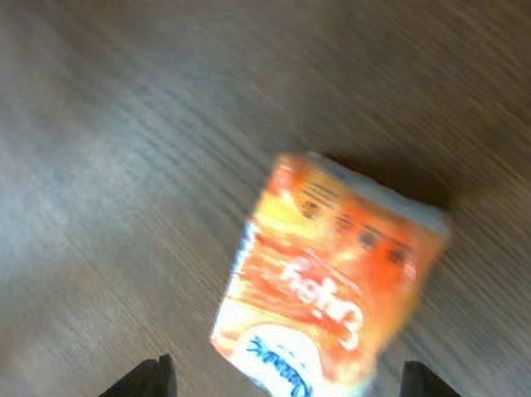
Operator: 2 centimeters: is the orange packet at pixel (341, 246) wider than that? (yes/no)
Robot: yes
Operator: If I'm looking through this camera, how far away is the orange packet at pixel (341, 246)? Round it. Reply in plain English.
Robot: The orange packet at pixel (341, 246) is at a depth of 11 centimeters.
